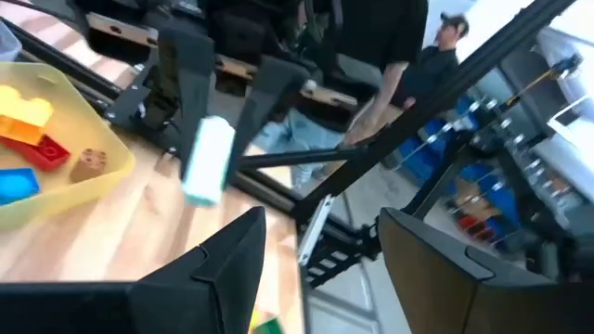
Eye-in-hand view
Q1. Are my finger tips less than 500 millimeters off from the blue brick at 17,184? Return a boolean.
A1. True

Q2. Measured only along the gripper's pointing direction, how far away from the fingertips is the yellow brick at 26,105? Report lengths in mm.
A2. 259

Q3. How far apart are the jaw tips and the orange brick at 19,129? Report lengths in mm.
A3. 412

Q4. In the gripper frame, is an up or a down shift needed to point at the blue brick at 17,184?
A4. down

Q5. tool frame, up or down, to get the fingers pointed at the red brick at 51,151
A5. down

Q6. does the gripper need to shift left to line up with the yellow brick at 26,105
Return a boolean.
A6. True

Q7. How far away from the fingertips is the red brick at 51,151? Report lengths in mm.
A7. 423

